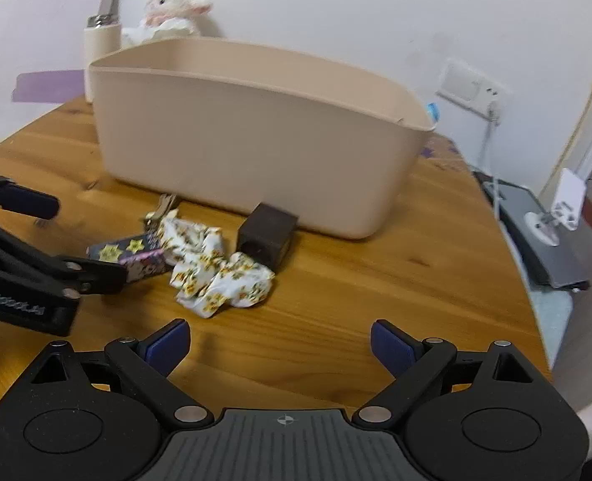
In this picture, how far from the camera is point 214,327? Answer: Approximately 0.187 metres
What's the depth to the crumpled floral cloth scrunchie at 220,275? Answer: Approximately 0.190 metres
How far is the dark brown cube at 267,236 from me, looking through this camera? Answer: Approximately 0.212 metres
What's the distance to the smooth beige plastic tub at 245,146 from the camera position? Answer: Approximately 0.211 metres
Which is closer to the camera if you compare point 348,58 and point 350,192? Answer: Point 350,192
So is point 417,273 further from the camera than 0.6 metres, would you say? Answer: No
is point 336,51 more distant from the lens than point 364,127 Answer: Yes
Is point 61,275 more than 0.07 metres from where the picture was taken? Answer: Yes
